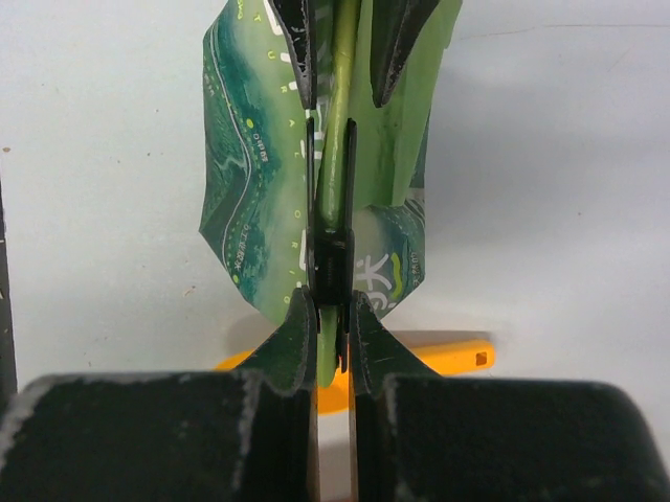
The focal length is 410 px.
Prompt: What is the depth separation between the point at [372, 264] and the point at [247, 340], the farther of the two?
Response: 140 millimetres

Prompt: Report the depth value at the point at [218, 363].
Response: 341 millimetres

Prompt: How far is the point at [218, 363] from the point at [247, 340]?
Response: 31 millimetres

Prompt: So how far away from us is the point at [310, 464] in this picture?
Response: 66 millimetres

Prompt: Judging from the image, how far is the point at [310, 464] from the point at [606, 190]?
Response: 392 millimetres

